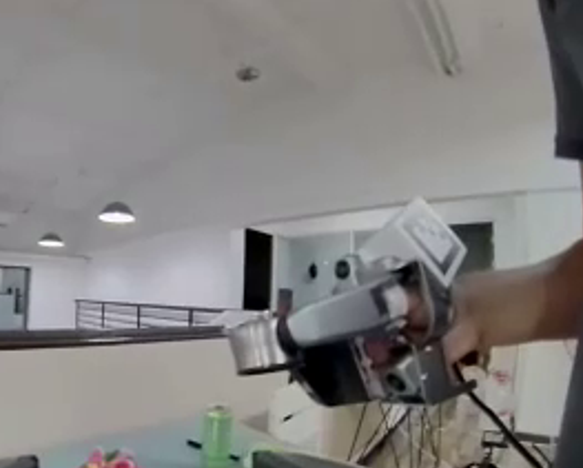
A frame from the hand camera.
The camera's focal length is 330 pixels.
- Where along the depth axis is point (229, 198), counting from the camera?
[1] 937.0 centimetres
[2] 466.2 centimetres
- 2
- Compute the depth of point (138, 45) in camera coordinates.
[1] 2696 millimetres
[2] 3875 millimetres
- 1
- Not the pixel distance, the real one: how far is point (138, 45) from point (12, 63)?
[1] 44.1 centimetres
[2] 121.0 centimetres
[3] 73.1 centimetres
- 2
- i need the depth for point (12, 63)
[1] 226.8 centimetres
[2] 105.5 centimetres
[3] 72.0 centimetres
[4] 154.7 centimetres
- 1
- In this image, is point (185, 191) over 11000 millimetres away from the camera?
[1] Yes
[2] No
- 2
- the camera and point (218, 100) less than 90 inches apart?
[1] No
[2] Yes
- 1
